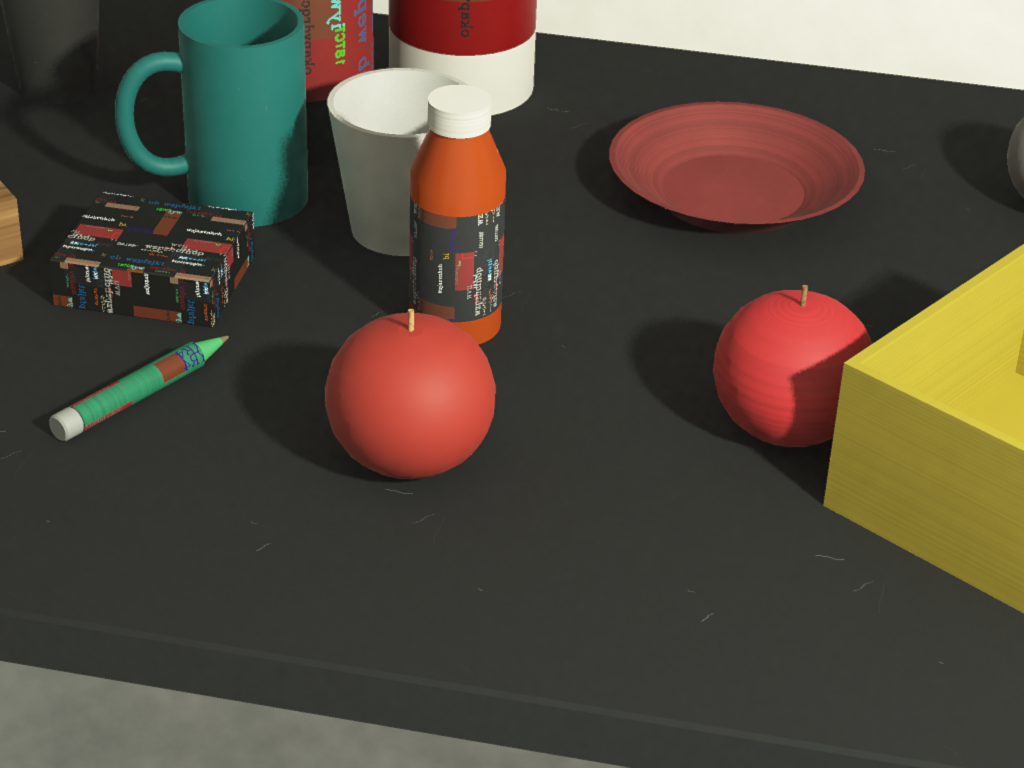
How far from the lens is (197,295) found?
1058 millimetres

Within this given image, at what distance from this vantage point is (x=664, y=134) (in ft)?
4.01

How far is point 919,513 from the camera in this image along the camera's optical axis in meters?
0.92

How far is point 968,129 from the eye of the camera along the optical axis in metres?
1.27

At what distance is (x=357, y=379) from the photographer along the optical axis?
932 millimetres

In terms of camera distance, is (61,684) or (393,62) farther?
(61,684)

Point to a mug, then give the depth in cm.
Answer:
(233, 107), 111.0 cm

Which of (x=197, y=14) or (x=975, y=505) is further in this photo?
(x=197, y=14)

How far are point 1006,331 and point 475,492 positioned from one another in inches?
10.67

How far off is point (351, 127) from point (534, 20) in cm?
22.0

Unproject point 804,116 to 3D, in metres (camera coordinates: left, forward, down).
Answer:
(-0.169, 1.231, -0.154)

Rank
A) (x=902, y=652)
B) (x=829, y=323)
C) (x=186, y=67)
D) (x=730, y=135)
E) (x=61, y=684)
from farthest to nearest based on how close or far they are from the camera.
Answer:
(x=61, y=684), (x=730, y=135), (x=186, y=67), (x=829, y=323), (x=902, y=652)

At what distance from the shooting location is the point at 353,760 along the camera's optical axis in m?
1.67

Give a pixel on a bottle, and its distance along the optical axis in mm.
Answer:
[458, 214], 1017 mm

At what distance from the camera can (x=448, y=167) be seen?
1.01m

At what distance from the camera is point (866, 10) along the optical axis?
4.907 ft

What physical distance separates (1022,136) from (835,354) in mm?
273

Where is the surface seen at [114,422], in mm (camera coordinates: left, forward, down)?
(186, 998, 18)

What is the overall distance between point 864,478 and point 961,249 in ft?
0.86
